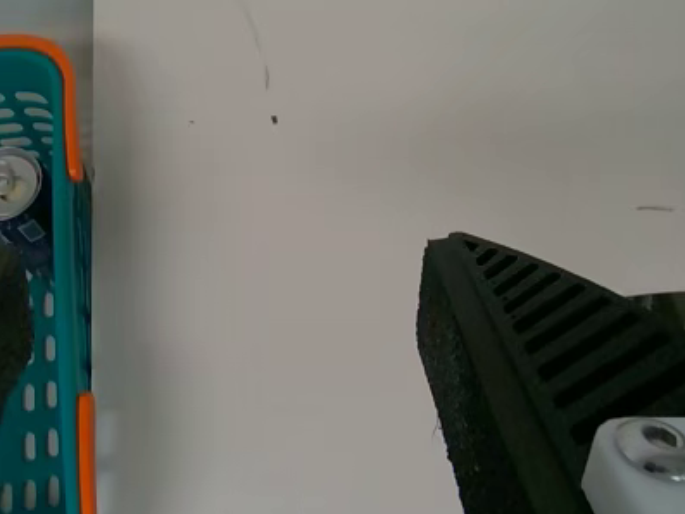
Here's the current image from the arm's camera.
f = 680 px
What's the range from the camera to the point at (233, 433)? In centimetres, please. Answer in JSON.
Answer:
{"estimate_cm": 39.2}
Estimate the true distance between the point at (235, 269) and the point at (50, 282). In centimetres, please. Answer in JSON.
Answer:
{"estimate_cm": 21.6}
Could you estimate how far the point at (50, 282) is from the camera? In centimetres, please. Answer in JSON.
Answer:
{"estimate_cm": 54.7}
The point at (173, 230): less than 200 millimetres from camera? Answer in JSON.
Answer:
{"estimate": false}
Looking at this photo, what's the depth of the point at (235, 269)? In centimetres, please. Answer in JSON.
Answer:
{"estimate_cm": 42.4}
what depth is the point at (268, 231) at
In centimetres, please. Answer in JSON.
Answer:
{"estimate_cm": 43.3}
